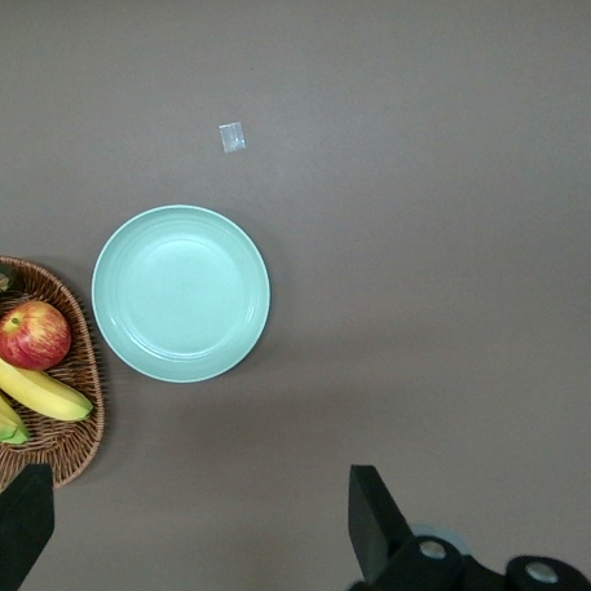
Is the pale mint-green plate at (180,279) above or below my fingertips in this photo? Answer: The pale mint-green plate at (180,279) appears above the fingertips in the photo.
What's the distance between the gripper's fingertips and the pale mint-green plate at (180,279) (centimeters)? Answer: 41.3 cm in a straight line.
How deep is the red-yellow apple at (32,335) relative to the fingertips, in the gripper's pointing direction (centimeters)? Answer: Roughly 35.3 cm.
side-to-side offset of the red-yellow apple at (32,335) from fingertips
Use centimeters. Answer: Approximately 19.9 cm to the left.
